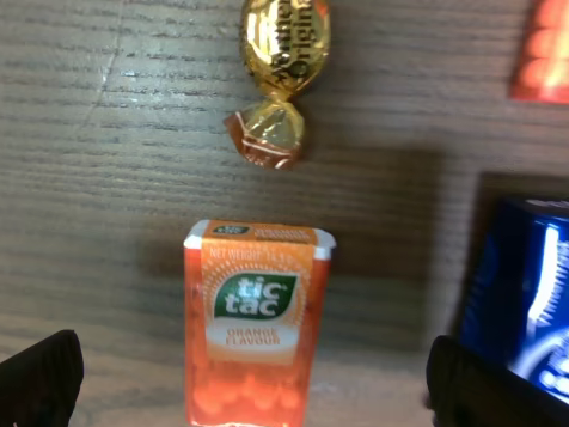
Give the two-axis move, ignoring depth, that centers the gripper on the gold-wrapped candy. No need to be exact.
right by 1 cm, up by 7 cm

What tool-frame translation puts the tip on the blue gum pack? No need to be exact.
right by 7 cm, up by 2 cm, forward by 0 cm

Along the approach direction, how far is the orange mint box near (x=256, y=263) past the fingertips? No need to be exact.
1 cm

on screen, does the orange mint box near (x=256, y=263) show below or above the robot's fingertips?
above

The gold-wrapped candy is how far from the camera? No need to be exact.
8 cm

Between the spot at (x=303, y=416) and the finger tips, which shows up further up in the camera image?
the finger tips

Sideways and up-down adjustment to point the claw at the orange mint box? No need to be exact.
right by 0 cm, up by 2 cm

